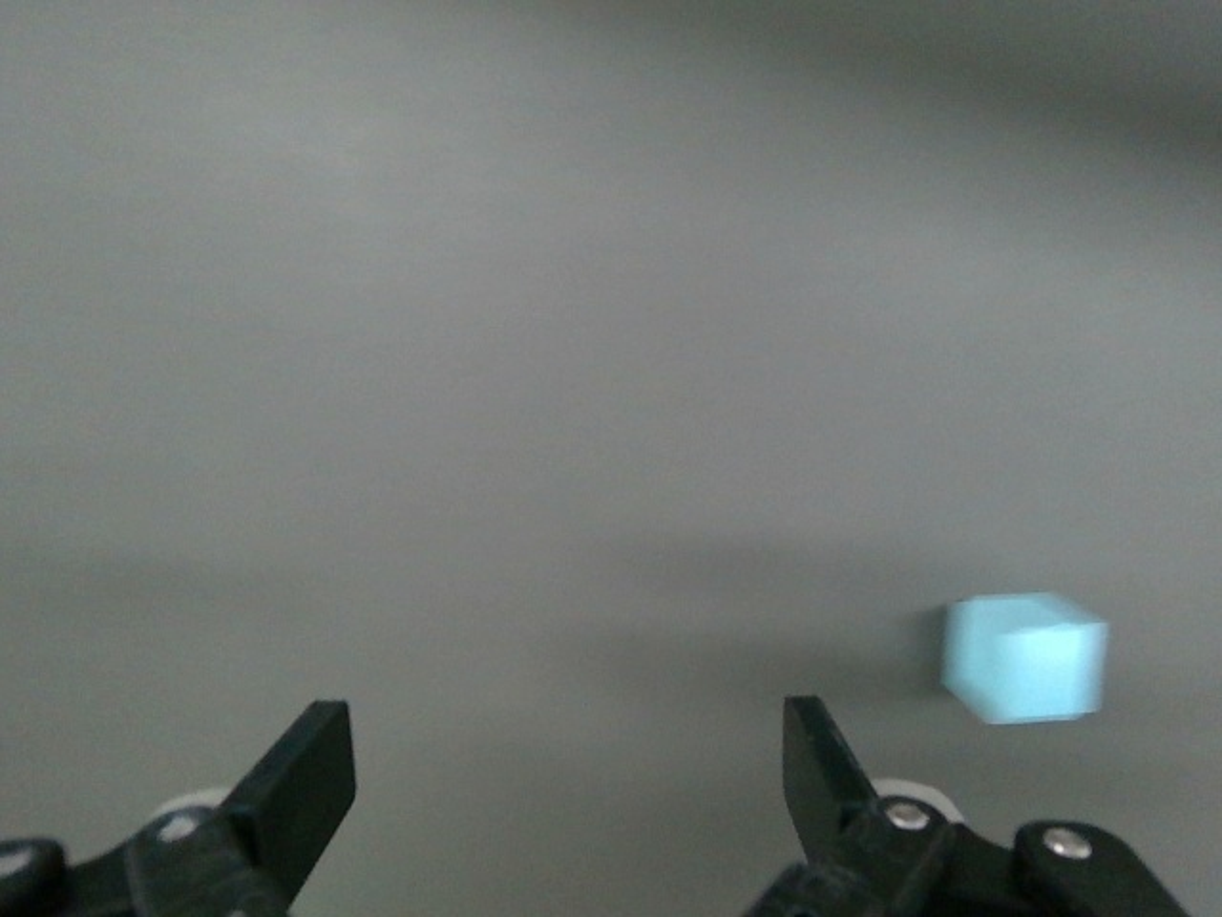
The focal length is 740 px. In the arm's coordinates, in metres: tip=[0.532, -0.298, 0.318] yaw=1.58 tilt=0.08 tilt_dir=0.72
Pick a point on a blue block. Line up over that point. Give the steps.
Blue block: pixel (1026, 656)
Where the gripper would land: (574, 487)
Offset right in the picture: about 0.288 m
Offset up in the picture: about -0.110 m
Picture right, in the arm's axes = (cos(yaw), sin(yaw)) = (cos(1.58), sin(1.58)) = (-0.009, 1.000)
Picture up, in the arm's axes = (-sin(yaw), cos(yaw)) = (-1.000, -0.009)
Move = offset right * picture right + offset up * picture up = 0.288 * (-0.009, 1.000) + (-0.110) * (-1.000, -0.009) = (0.107, 0.289) m
Target = tip + move = (0.532, -0.298) + (0.107, 0.289) = (0.639, -0.009) m
Distance to move = sqrt(0.107^2 + 0.289^2) = 0.308 m
Lined up before the move (within 0.02 m)? 0.308 >= 0.02, so no
